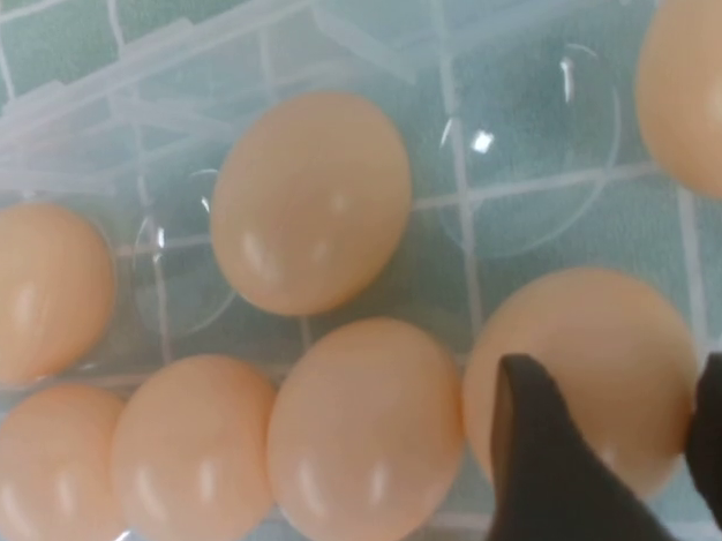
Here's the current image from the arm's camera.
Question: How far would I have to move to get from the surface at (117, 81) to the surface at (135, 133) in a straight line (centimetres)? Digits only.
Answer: 1.8

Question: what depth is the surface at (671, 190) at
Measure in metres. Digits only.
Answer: 0.152

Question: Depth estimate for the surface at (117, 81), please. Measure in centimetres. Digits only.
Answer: 21.7

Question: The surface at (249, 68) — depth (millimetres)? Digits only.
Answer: 195

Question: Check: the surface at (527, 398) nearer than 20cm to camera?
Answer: yes

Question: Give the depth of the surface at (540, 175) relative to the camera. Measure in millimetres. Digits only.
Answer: 163

